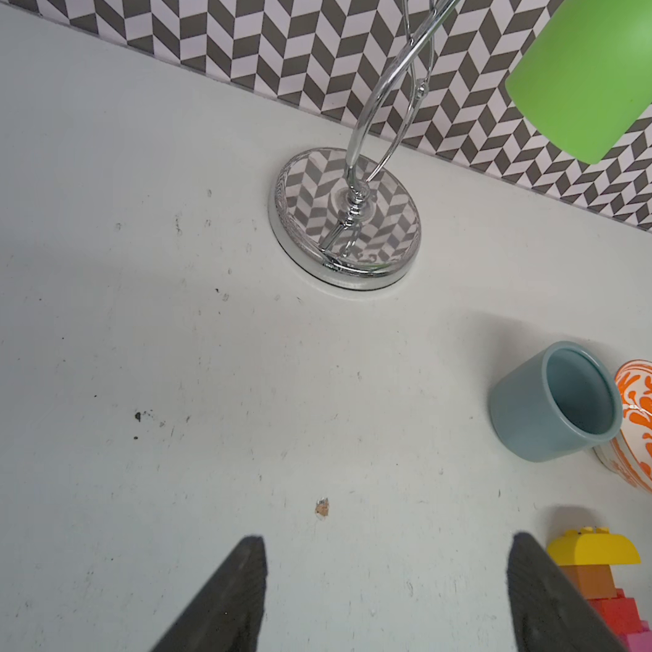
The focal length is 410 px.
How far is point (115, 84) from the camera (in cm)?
38.2
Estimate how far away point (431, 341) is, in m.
0.376
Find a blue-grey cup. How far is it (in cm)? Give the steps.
Location: (554, 406)
Opposite edges: (502, 441), (609, 374)
Size in the image = sqrt((609 - 502)^2 + (441 - 374)^2) = 126 px
Actual size ≈ 9.8 cm
Depth = focal length * actual size / size in the image = 410 * 9.8 / 126 = 31.9 cm
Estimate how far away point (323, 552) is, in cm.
26.7
